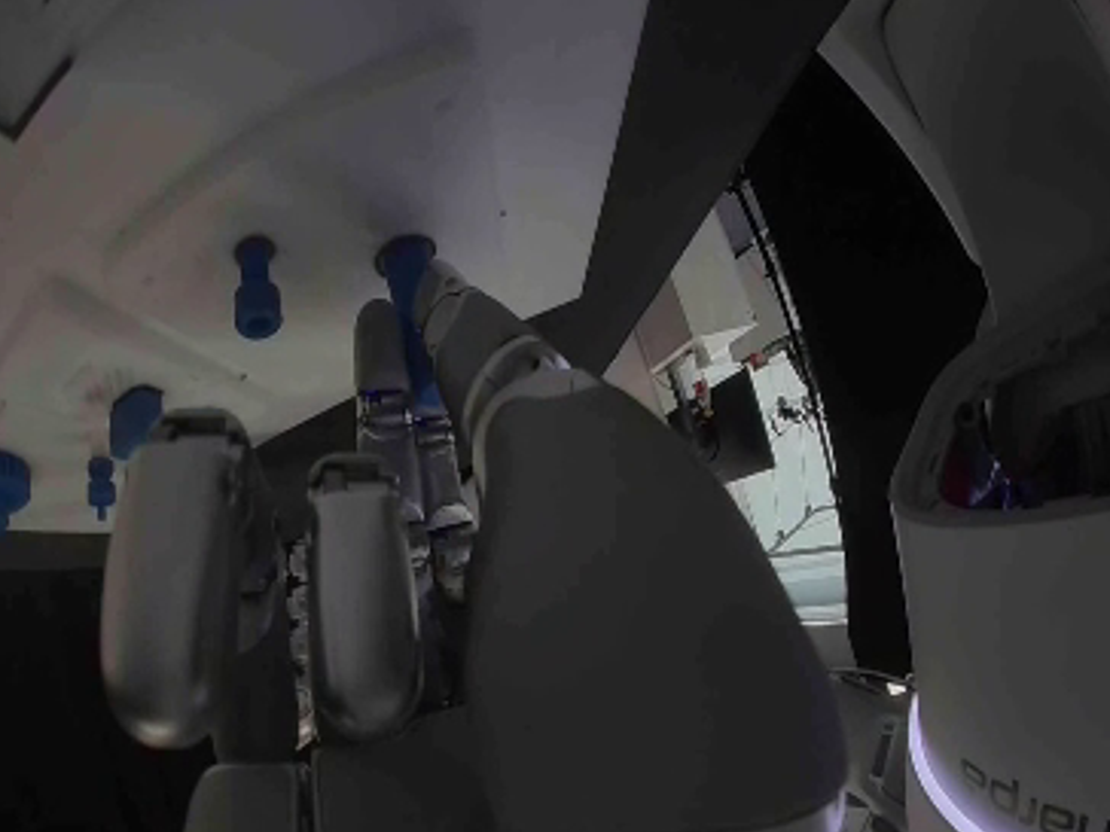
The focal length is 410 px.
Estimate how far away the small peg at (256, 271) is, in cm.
9.9
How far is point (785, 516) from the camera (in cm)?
351.5
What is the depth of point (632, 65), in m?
0.102
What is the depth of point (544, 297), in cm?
22.6
